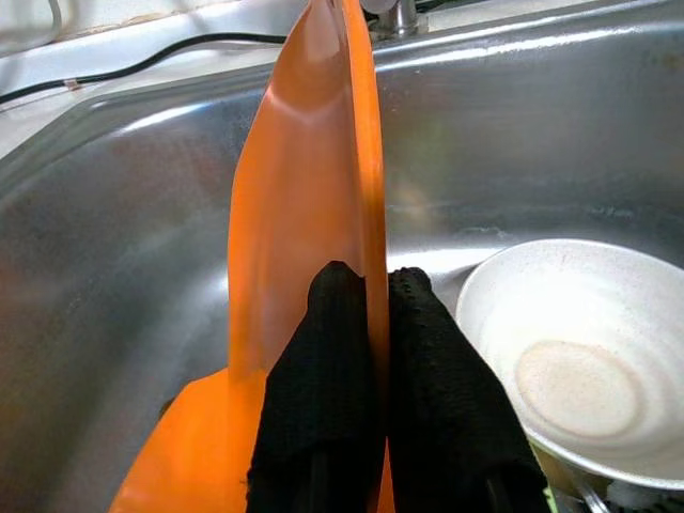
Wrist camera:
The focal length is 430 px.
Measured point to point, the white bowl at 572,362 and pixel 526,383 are 3 cm apart.
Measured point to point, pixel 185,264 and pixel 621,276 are 33 cm apart.
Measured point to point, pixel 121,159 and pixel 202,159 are 6 cm apart.
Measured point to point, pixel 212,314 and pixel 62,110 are 22 cm apart.
